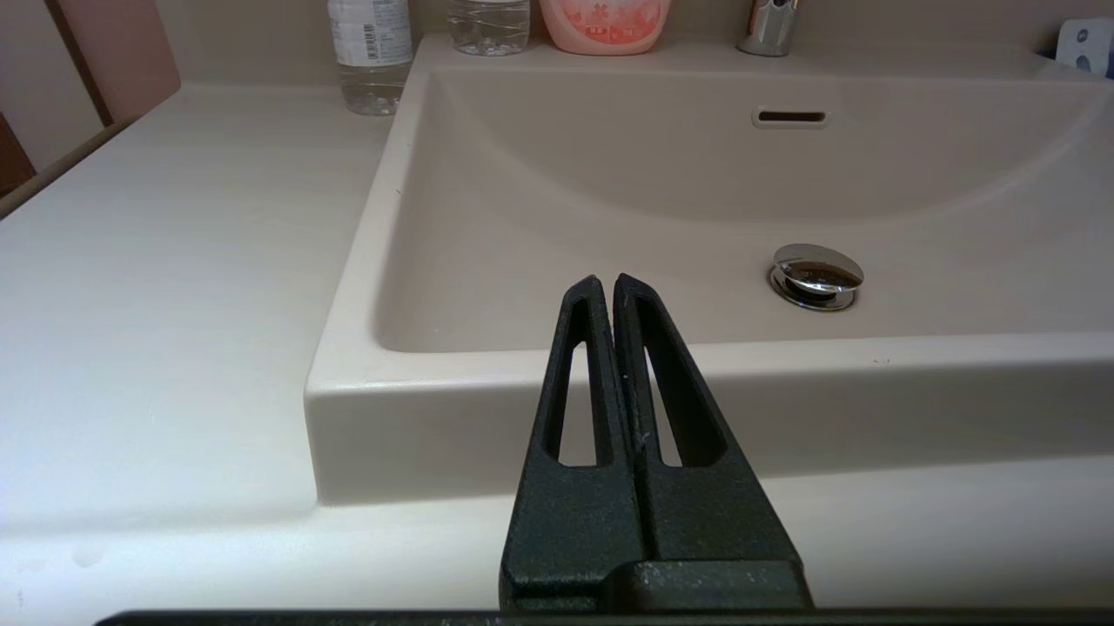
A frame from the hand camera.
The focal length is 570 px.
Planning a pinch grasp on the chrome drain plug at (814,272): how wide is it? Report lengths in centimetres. It's about 5.9 cm across.
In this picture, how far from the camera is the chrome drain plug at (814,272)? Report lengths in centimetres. The camera is 41.7 cm from the chrome drain plug at (814,272).
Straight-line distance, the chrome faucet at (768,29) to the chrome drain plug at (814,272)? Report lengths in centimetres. 22.0 cm
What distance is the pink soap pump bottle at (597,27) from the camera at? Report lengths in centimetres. It's 44.4 cm away.
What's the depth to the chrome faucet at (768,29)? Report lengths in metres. Estimated at 0.476 m.
